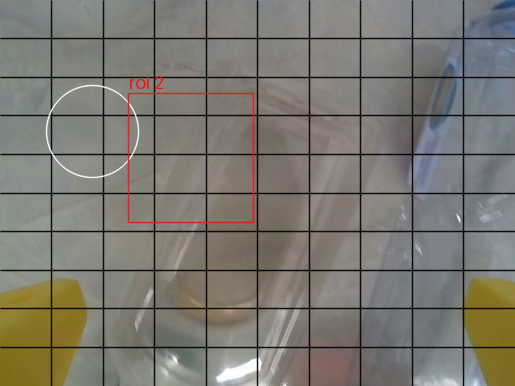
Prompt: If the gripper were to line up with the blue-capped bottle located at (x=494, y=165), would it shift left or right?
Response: right

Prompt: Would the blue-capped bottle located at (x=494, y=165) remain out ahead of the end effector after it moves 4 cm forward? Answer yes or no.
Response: yes

